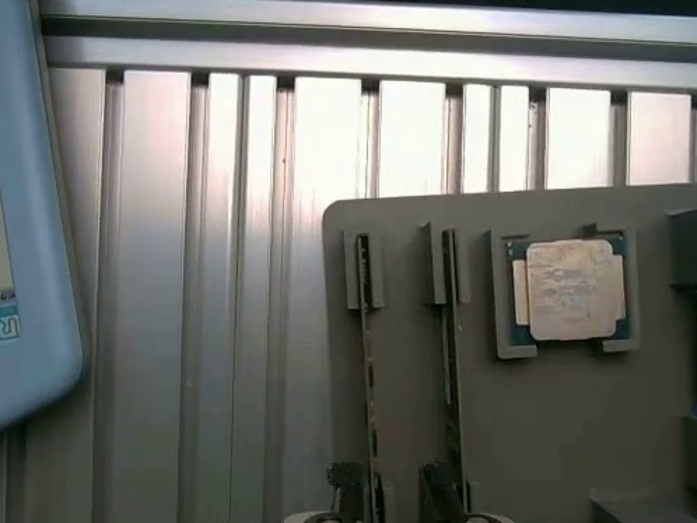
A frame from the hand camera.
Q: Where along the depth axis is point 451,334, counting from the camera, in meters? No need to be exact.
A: Estimated at 0.23 m.
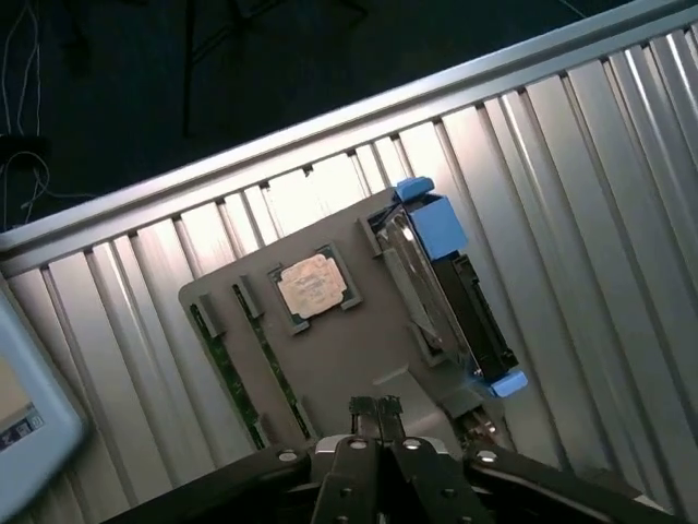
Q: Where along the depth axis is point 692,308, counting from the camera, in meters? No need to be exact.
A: Estimated at 0.37 m.
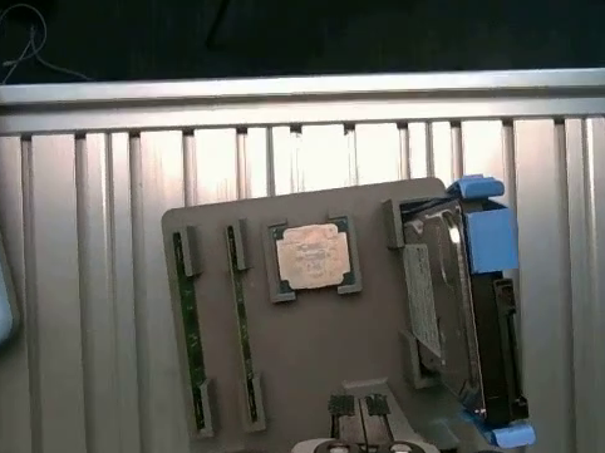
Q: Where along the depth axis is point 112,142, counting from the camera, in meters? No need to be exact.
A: Estimated at 0.37 m.
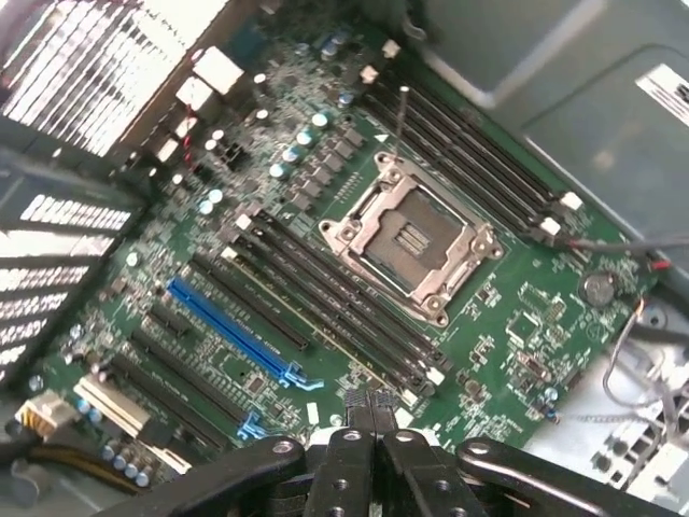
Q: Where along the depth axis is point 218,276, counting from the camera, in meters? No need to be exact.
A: Estimated at 0.26 m.
